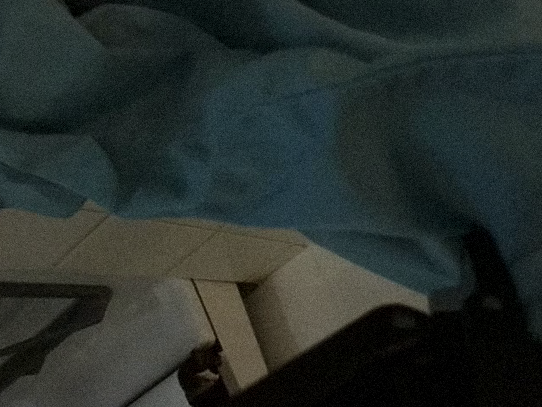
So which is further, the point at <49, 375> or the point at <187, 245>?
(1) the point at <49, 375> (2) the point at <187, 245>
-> 1
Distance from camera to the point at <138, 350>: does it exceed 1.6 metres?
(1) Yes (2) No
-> 2
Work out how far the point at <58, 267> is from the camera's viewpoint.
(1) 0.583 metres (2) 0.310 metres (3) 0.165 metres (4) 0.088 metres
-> 1
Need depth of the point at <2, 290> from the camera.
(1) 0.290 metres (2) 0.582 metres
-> 2
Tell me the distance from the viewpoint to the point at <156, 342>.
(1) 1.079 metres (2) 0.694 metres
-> 2
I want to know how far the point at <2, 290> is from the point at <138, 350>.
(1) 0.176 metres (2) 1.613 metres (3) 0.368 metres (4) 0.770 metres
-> 1
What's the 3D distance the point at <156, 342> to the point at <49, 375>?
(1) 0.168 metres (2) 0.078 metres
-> 1
